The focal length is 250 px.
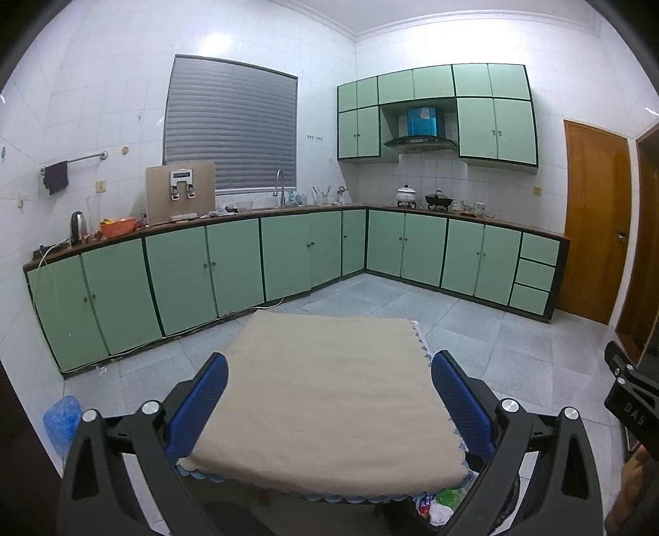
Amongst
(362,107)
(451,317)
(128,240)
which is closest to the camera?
(128,240)

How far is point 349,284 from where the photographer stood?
101.84 inches

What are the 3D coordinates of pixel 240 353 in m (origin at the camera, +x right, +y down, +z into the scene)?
(-0.241, 0.195, 0.635)

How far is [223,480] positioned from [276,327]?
19.83 inches

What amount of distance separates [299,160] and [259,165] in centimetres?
51.7

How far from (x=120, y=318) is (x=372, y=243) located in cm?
249.3

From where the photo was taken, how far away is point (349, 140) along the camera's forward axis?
8.929 feet

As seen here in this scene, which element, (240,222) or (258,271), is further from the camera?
(258,271)

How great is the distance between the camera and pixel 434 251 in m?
2.302

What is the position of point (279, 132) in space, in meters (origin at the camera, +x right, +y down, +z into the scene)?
(-0.513, -1.529, 2.244)

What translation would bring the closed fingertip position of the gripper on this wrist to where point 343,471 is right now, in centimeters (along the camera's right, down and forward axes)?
(2.2, 27.6, 19.5)

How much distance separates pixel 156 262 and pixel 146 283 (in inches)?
5.92

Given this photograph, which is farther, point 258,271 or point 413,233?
point 413,233

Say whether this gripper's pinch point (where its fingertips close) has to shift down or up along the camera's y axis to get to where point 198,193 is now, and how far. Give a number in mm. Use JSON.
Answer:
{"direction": "up", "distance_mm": 673}

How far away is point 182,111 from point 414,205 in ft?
8.230

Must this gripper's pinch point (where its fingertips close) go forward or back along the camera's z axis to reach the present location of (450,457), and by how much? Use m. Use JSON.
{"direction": "forward", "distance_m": 0.195}

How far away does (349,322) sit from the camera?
0.814 metres

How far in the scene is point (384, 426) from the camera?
0.414 metres

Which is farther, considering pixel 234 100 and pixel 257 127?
pixel 257 127

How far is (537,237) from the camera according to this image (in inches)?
61.20

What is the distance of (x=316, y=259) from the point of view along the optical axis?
7.594ft

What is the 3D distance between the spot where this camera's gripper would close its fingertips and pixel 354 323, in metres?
0.689

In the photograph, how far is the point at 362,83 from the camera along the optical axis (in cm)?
233.5

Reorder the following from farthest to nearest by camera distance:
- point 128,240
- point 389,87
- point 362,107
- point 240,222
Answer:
point 362,107 → point 389,87 → point 240,222 → point 128,240

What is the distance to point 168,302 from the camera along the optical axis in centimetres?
141.7

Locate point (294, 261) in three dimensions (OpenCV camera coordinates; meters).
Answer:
(-0.300, -0.167, 2.127)

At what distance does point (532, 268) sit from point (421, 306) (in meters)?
1.084
